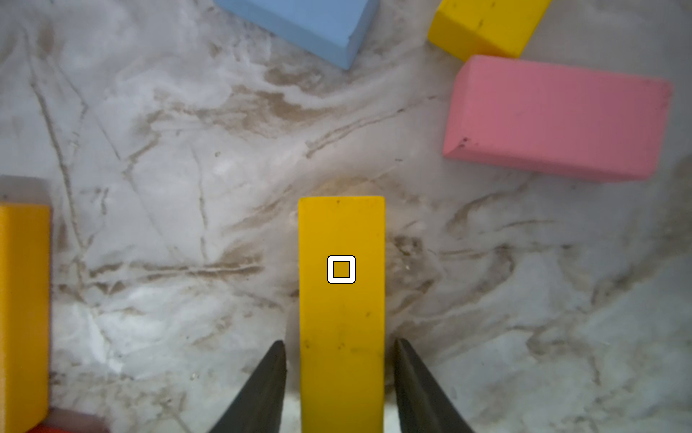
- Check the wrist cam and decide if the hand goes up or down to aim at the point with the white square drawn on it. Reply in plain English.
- Up, in its own frame.
